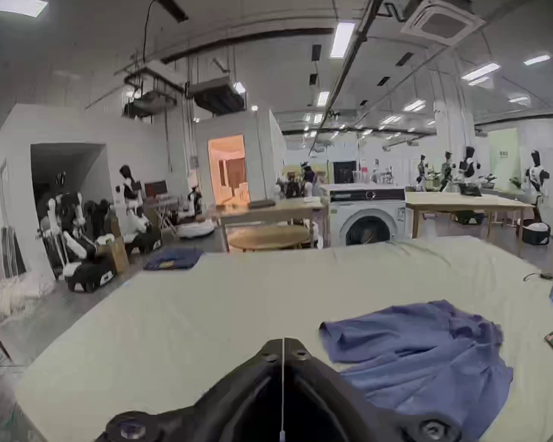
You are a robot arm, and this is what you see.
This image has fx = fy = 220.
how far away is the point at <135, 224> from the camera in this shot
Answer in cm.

322 cm

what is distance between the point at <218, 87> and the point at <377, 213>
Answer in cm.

490 cm

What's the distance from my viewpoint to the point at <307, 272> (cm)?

84 cm

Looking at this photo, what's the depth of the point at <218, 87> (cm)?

452 cm

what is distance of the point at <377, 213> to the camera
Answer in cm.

143 cm

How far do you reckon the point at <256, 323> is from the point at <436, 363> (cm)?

46 cm

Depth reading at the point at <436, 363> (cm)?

29 cm

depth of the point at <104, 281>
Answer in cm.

203 cm

